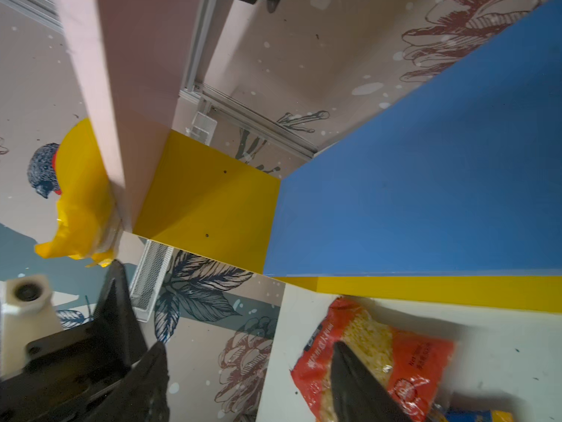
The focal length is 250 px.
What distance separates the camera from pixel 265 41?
0.517 metres

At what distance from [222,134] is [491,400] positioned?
69.0cm

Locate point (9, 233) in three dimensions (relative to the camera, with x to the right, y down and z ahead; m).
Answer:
(-0.576, 0.046, 0.459)

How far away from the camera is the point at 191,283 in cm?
62.9

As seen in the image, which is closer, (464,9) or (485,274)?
(485,274)

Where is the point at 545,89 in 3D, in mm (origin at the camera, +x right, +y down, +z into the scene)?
(189, -82, 208)

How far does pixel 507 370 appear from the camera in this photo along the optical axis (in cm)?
28.6

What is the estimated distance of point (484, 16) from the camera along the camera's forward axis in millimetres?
412

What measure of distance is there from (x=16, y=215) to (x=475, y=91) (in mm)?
781

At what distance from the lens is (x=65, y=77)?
531 mm

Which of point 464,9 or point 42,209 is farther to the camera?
point 42,209

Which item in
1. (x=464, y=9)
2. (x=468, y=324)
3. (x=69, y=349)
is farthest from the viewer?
(x=464, y=9)

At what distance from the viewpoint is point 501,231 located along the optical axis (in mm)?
201

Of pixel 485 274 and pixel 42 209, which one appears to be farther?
pixel 42 209

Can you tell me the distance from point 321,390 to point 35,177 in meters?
0.691

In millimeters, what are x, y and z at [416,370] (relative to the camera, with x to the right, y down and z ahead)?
(148, 167, 302)

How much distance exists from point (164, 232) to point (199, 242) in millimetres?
64

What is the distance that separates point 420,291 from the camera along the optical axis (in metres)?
0.375

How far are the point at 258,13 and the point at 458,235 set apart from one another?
47.8 centimetres

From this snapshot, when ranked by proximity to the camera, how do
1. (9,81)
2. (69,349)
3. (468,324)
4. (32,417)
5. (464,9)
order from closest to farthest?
1. (32,417)
2. (69,349)
3. (468,324)
4. (464,9)
5. (9,81)

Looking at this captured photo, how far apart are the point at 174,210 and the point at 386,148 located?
1.128ft

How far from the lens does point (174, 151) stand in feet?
1.482

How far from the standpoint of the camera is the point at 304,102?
2.154 feet
